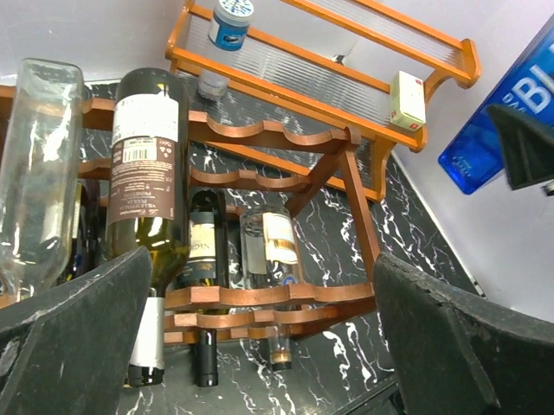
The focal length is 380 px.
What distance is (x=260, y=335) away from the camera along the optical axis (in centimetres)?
57.2

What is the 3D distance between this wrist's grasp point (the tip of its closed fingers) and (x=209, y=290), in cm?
20.2

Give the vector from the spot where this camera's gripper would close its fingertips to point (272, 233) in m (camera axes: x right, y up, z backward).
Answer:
(-0.001, -0.021, -0.443)

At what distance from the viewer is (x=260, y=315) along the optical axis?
1.493 feet

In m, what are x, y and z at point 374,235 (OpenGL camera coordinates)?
(0.117, -0.034, -0.455)

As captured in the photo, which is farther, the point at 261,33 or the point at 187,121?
the point at 261,33

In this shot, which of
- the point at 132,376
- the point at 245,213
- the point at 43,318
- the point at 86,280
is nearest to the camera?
the point at 43,318

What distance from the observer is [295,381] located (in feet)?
1.917

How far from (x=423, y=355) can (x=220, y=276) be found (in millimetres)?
461

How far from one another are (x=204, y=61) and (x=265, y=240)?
0.313 m

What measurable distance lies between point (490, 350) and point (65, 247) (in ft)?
1.064

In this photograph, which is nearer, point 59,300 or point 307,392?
point 59,300

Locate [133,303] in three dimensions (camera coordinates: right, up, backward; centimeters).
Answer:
(-5.1, -3.4, -13.0)

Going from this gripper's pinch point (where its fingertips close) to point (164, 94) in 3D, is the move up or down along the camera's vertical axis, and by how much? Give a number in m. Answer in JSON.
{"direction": "up", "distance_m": 0.128}

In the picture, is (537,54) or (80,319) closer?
(80,319)

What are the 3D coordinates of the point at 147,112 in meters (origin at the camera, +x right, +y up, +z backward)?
(-0.120, 0.088, -0.344)

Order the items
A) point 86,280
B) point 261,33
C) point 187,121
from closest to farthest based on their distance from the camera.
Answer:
point 86,280, point 187,121, point 261,33

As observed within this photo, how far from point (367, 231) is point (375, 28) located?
36.9 cm

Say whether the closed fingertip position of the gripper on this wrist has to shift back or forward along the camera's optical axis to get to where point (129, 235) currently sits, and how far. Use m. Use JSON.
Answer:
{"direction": "forward", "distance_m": 0.157}

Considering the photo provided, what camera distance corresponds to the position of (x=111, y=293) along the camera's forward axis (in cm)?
11.0

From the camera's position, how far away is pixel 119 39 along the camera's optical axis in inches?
26.86

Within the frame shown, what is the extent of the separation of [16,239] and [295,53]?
23.16 inches

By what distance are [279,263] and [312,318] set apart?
0.111m

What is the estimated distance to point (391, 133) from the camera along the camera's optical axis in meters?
0.703

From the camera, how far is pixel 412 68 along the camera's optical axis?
2.616 feet

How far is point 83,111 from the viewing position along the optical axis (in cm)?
38.3

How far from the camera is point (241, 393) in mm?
547
